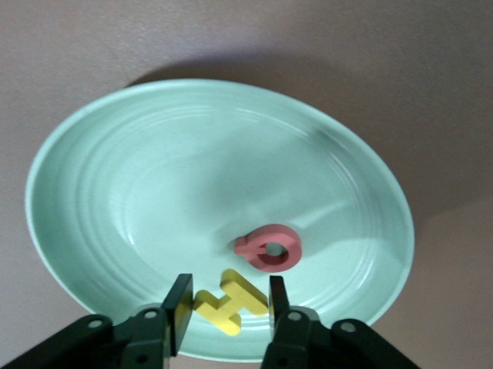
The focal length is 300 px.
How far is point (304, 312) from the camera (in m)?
0.121
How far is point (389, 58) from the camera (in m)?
0.123
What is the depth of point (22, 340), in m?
0.279
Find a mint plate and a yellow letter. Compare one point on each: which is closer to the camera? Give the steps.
Mint plate: at (92, 192), depth ≈ 16.7 cm
Yellow letter: at (230, 300), depth ≈ 14.3 cm
Comparison: 14.3 < 16.7
Answer: yellow letter
